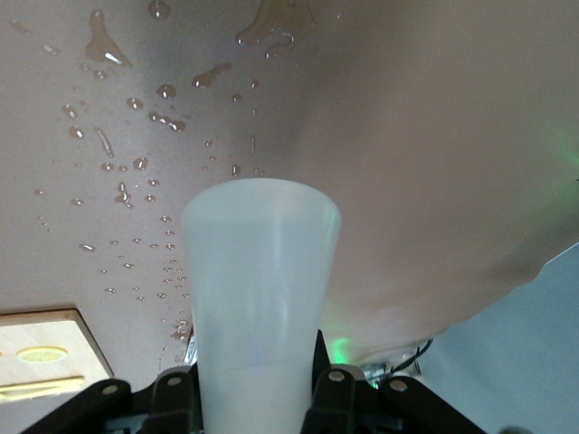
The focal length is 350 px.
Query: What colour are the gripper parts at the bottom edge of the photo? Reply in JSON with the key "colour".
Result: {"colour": "black"}
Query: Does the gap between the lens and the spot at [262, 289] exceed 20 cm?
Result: no
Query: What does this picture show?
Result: A gripper's black parts flank a frosted, whitish cup-like object, with liquid droplets scattered over a pale surface and a light wooden-looking item at the left.
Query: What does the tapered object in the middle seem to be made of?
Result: Translucent plastic
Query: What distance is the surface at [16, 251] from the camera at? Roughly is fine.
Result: about 33 cm
